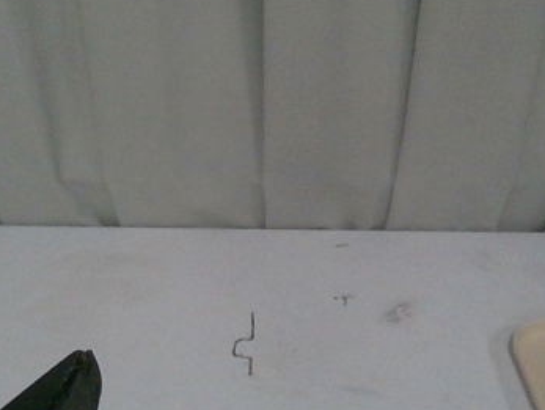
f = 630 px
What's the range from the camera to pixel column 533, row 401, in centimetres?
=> That's 42.0cm.
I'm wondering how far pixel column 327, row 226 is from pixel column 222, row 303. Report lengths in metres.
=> About 0.143m apart.
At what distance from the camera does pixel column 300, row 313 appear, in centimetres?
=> It's 50.6cm away.
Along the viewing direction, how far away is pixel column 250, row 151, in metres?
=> The camera is 0.553m from pixel column 250, row 151.
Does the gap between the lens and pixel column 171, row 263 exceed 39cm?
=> yes
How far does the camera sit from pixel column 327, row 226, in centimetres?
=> I'd estimate 60.6cm.
